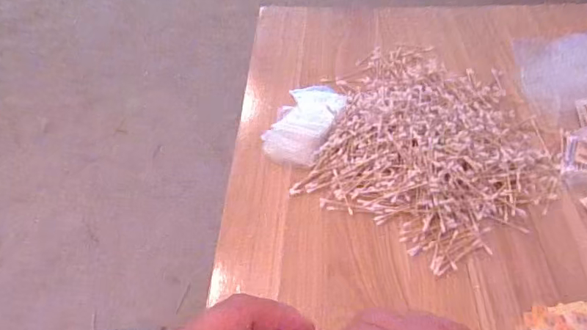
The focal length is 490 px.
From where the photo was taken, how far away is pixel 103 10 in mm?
2099

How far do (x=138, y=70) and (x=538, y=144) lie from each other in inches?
58.94

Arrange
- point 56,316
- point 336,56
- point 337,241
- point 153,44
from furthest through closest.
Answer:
point 153,44 → point 56,316 → point 336,56 → point 337,241

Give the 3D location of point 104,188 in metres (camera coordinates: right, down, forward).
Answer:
(-0.524, 0.066, 1.351)

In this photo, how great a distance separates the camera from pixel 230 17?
2.075 m

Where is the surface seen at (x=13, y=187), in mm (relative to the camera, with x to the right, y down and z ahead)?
(-785, 63, 1365)

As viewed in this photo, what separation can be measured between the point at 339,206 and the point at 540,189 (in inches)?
10.16

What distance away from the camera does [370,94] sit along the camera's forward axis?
0.748 metres

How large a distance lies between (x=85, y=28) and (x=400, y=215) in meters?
1.826

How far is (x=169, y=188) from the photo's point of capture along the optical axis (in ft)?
4.413

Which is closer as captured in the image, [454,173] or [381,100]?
[454,173]

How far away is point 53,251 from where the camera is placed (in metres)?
1.216

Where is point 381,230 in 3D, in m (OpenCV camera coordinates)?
(0.108, 0.081, 0.600)

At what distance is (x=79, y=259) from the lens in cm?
119.3

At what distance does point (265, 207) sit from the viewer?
630 millimetres

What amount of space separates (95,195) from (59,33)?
961 millimetres

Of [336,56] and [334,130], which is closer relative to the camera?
[334,130]

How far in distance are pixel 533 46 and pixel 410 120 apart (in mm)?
359

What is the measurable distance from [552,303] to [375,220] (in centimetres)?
21.2

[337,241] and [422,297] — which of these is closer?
[422,297]

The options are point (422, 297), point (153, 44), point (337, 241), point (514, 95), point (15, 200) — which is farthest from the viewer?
point (153, 44)

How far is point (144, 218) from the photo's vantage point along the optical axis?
1287 millimetres

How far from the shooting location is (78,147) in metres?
1.463
